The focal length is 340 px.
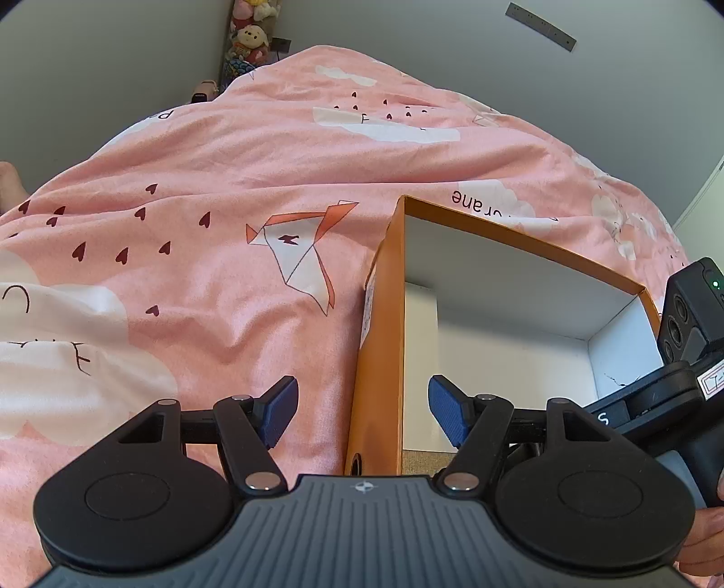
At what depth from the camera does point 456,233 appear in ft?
0.846

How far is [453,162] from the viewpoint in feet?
1.352

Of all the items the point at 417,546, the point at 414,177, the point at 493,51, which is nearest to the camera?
the point at 417,546

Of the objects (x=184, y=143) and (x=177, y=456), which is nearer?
(x=177, y=456)

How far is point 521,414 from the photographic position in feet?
0.293

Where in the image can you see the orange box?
(378, 362)

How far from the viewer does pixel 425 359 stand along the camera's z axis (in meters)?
0.262

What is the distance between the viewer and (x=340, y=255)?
0.311 m

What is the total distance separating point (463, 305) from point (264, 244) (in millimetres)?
198

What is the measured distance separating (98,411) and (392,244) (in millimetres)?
210

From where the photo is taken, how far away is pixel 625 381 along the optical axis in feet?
0.919

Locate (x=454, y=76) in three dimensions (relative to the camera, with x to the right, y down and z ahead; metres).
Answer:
(0.504, -1.250, 1.518)

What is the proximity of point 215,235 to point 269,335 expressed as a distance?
10.8 centimetres

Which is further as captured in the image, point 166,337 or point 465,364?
point 465,364

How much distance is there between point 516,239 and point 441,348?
0.119 meters

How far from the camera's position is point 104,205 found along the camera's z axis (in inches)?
8.82

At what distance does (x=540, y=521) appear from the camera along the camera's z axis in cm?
4.5

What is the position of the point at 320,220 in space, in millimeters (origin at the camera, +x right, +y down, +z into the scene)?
(-40, -79, 316)
